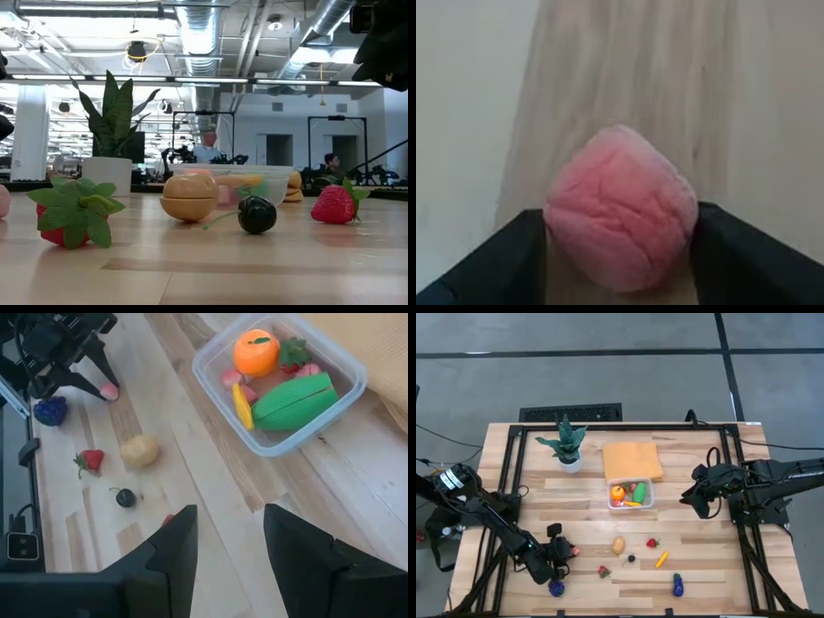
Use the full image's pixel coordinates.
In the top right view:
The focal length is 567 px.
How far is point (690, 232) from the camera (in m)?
0.106
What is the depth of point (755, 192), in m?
0.116
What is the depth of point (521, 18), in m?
0.135
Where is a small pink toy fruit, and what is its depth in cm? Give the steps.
Position in the image: (620, 206)
Edges: (570, 162), (676, 268)
Apparent size = √((676 − 570)² + (268 − 162)²) = 150 px
Physical size ≈ 2.8 cm
Distance from the camera = focal length × physical size / apparent size = 567 × 2.8 / 150 = 10.6 cm
